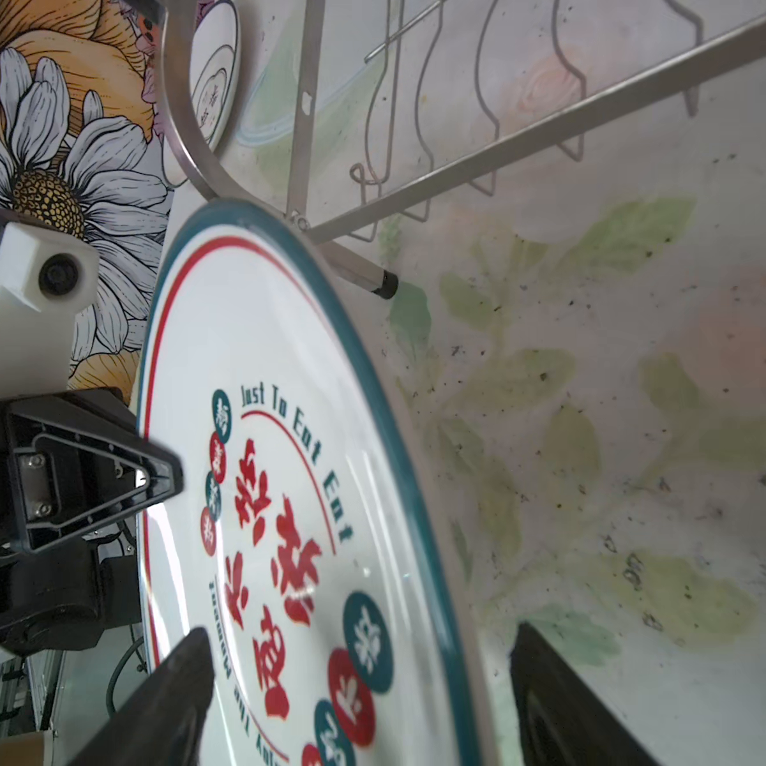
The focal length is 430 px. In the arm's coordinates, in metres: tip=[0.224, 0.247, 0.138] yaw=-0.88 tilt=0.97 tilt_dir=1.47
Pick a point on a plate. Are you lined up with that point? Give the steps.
Plate: at (293, 554)
Spot straight below the gripper: (363, 645)
Gap right in the picture: about -0.022 m
Gap up in the picture: about 0.016 m
Picture right, in the arm's axes = (cos(yaw), sin(yaw)) = (cos(-0.88), sin(-0.88)) = (0.637, -0.771)
Picture up, in the arm's axes = (-sin(yaw), cos(yaw)) = (0.771, 0.637)
Move = gap right * picture right + gap up * picture up = -0.022 * (0.637, -0.771) + 0.016 * (0.771, 0.637) = (-0.002, 0.027) m
Target = tip + move = (0.224, 0.247) + (-0.002, 0.027) = (0.222, 0.274) m
Length of the move = sqrt((-0.002)^2 + 0.027^2) = 0.027 m
Lined up (within 0.02 m)? 0.027 >= 0.02, so no
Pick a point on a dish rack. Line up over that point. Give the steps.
Dish rack: at (191, 147)
Spot straight below the gripper: (363, 645)
Gap right in the picture: about -0.101 m
Gap up in the picture: about 0.167 m
Picture right, in the arm's axes = (cos(yaw), sin(yaw)) = (cos(-0.88), sin(-0.88)) = (0.637, -0.771)
Picture up, in the arm's axes = (-sin(yaw), cos(yaw)) = (0.771, 0.637)
Move = gap right * picture right + gap up * picture up = -0.101 * (0.637, -0.771) + 0.167 * (0.771, 0.637) = (0.064, 0.184) m
Target = tip + move = (0.224, 0.247) + (0.064, 0.184) = (0.288, 0.431) m
Length of the move = sqrt(0.064^2 + 0.184^2) = 0.195 m
Lined up before moving (within 0.02 m)? 0.195 >= 0.02, so no
